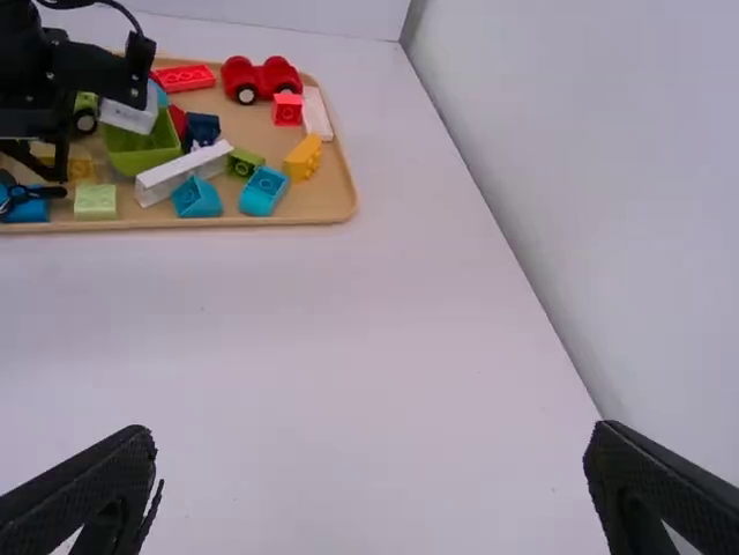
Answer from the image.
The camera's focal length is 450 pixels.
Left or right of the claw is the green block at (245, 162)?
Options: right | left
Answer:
left
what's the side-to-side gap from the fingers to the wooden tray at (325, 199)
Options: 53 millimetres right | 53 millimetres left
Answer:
53 millimetres left
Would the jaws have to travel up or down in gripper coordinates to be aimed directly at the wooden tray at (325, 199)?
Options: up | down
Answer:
down
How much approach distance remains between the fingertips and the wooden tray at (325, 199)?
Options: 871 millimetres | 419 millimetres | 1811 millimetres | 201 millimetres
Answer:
419 millimetres
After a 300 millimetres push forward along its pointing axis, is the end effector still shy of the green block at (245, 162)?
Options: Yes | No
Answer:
Yes
